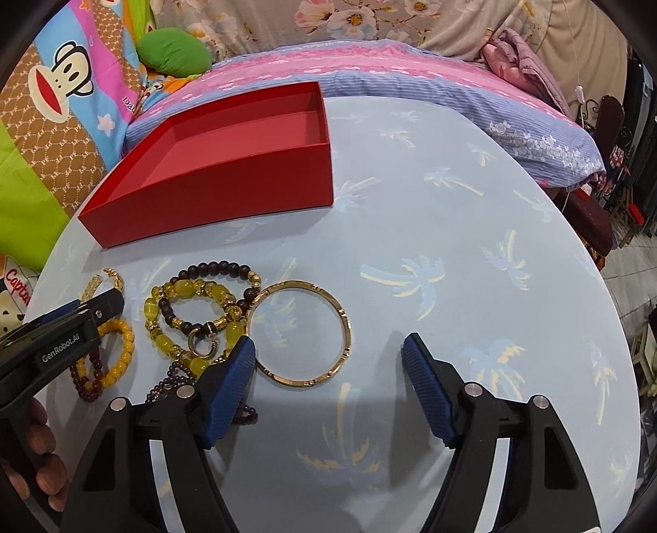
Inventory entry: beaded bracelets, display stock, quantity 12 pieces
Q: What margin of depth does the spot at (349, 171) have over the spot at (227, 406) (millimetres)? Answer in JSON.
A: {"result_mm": 133}
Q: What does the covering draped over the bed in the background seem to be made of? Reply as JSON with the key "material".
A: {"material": "fabric"}
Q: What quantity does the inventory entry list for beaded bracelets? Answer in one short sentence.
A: The entry lists 12 pieces.
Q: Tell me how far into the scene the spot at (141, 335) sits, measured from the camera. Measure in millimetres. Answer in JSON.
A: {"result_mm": 133}
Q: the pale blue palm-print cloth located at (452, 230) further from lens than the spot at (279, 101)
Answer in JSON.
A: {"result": false}
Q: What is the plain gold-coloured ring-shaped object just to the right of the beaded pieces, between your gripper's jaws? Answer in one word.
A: Bangle
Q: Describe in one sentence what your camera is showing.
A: My open gripper is over a round table with a patterned cloth, where beaded bracelets, a gold-coloured bangle and an open red box lie, with a bed behind it.
